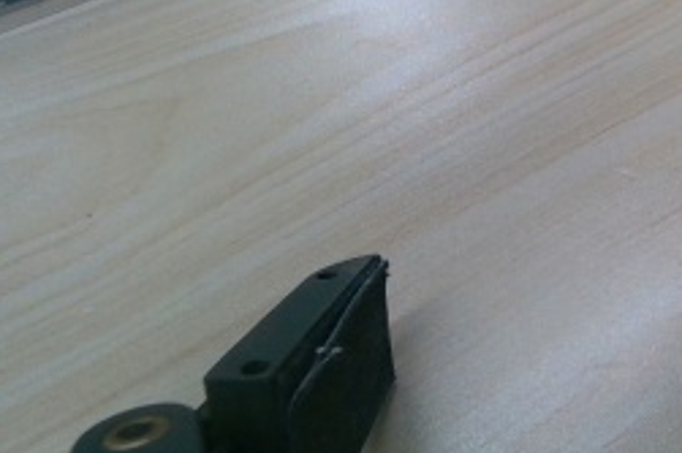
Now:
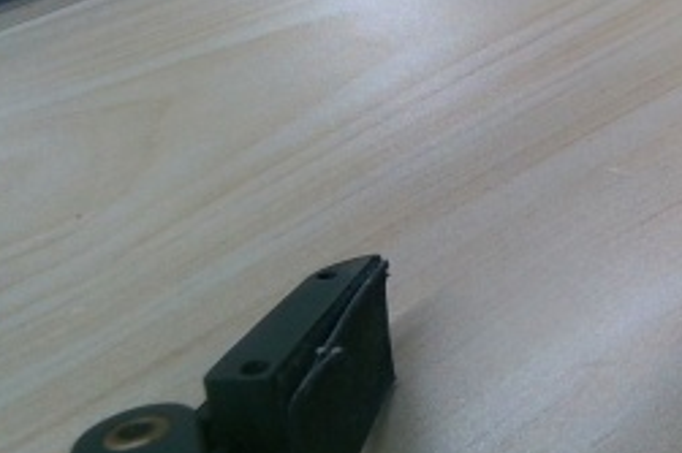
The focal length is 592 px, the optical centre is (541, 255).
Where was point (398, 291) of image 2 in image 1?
[408, 292]
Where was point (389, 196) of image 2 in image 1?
[400, 197]
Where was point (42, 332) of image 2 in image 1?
[53, 331]
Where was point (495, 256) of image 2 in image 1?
[506, 257]
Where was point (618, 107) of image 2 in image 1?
[628, 108]
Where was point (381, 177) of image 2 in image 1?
[392, 178]
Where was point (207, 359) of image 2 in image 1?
[213, 359]
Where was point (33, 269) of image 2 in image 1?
[45, 268]
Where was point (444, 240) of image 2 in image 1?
[455, 240]
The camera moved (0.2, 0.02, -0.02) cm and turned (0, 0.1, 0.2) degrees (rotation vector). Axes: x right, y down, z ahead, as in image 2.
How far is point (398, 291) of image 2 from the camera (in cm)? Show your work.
In image 1: (408, 292)
Lens distortion: small
With the camera's turn undone = (408, 292) rotated by (0, -0.1, -0.2) degrees = (407, 292)
Disparity in x = 407 - 398 = 9 px, too small to triangulate
Estimated depth ~ 11.3 cm
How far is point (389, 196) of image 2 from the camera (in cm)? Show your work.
In image 1: (400, 197)
Lens distortion: small
With the camera's turn undone = (400, 197) rotated by (0, -0.1, -0.2) degrees = (399, 197)
Disparity in x = 399 - 389 = 10 px
Pixels from centre = 399 - 541 = -142 px
Depth = (focal length * move right - pixels from centre * move ahead) / disparity = (592 * 0.2 - (-142) * (-0.02)) / 10 = (118.4 - 2.84) / 10 = 115.56 / 10 = 11.6 cm
